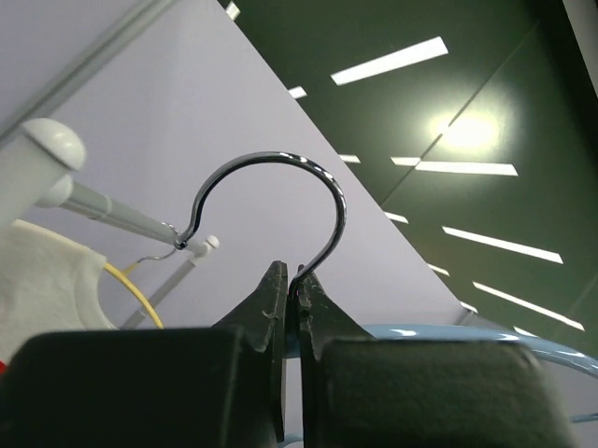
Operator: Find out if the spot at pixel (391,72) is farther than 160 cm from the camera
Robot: no
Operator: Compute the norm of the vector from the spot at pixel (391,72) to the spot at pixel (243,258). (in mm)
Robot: 770 mm
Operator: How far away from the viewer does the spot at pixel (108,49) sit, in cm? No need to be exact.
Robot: 67 cm
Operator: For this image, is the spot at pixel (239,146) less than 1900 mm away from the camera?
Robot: yes
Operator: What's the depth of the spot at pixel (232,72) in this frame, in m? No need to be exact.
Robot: 0.78 m
